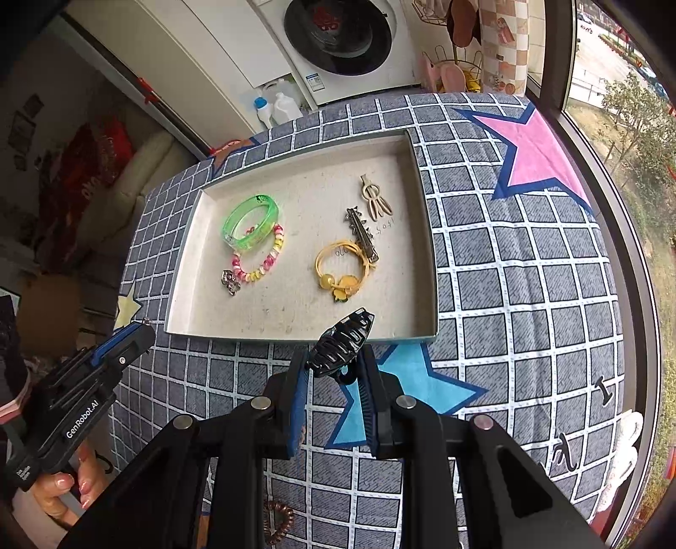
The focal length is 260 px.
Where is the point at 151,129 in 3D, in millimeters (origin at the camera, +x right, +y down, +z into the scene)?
(-957, -851, 943)

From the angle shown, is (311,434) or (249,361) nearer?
(311,434)

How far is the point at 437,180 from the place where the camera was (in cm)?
23.2

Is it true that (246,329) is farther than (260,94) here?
No

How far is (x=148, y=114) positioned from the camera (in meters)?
0.866

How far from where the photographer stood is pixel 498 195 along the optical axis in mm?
204

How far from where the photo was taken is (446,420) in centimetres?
6.5

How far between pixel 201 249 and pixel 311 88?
1229 mm

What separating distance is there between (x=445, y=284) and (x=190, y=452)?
8.13 inches

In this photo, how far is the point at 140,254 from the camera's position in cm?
40.3

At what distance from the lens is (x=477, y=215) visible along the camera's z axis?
0.205m

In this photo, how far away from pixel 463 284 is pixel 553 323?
3.59 inches

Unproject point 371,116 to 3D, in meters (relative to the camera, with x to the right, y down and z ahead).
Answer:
(0.054, -0.230, 0.291)

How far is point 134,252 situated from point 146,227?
5.6 centimetres

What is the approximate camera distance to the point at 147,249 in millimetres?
397

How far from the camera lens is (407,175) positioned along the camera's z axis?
0.242m

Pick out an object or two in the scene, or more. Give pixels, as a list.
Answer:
- brown spiral hair tie [277, 522]

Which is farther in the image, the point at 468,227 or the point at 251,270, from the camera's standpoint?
the point at 251,270
